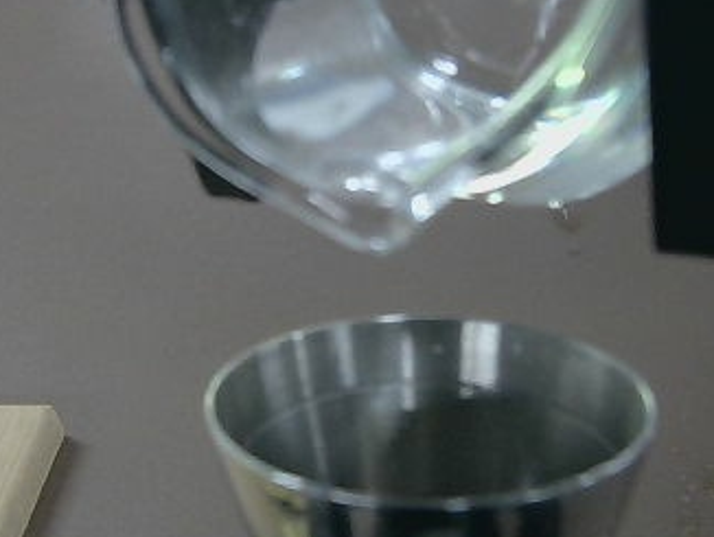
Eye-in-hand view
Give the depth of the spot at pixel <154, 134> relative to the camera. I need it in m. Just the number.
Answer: 0.522
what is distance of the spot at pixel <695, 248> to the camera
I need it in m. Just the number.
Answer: 0.105
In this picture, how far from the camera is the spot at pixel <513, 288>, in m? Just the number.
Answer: 0.401
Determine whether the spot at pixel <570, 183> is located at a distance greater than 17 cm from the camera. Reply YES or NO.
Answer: NO
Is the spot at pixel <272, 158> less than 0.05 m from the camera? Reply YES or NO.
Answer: NO
